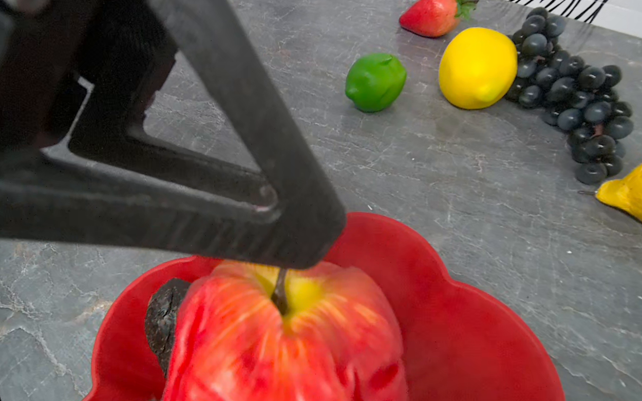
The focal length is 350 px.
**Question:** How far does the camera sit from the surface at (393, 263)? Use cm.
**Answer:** 24 cm

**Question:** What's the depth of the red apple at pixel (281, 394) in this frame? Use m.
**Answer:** 0.06 m

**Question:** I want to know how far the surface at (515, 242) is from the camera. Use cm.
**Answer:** 30 cm

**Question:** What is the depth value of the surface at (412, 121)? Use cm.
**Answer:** 38 cm

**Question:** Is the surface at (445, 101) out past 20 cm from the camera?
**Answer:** yep

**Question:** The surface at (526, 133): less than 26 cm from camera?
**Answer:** nope

